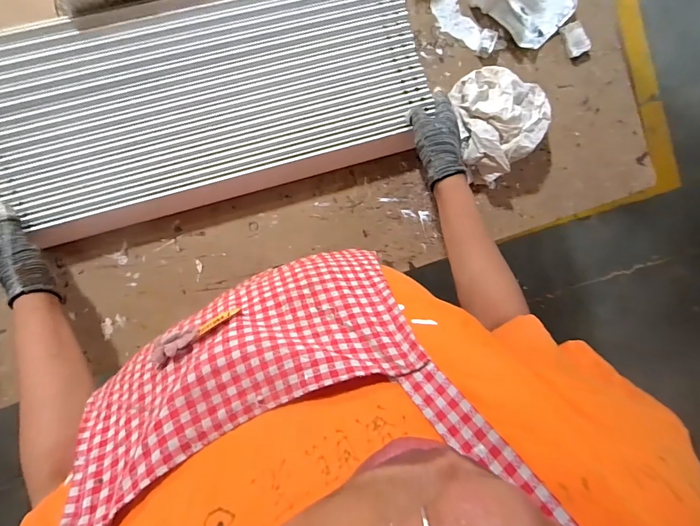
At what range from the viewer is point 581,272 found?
1.652 meters

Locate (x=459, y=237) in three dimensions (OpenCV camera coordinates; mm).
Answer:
(145, -34, 487)

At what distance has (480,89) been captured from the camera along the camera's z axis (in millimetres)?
578

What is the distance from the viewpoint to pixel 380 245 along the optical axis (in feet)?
2.036

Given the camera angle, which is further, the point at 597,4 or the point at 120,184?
the point at 597,4

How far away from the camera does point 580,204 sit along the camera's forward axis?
64.9 cm

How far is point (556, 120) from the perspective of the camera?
0.653 meters

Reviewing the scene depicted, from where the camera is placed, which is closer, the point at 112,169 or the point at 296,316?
the point at 296,316

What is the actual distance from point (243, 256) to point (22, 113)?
1.211 feet

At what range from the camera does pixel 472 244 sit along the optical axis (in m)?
0.477

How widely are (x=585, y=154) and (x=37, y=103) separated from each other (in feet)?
2.902

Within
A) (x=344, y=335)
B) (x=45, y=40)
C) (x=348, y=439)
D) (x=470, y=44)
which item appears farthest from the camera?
(x=470, y=44)

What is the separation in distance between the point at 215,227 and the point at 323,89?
28.4cm

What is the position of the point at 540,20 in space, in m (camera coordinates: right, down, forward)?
(0.326, -0.416, 0.633)

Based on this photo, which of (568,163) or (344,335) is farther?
(568,163)

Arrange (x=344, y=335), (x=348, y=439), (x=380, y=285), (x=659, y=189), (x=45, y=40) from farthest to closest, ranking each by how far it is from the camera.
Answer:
(x=659, y=189) > (x=45, y=40) > (x=380, y=285) > (x=344, y=335) > (x=348, y=439)

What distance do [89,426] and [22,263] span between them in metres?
0.336

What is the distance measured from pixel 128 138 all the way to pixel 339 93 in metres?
0.338

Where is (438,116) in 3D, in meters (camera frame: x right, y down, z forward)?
(0.124, -0.206, 0.518)

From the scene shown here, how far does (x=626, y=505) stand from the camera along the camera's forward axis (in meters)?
0.164

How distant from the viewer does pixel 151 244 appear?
0.586m

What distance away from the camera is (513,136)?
1.913 ft

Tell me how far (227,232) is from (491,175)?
1.440 ft
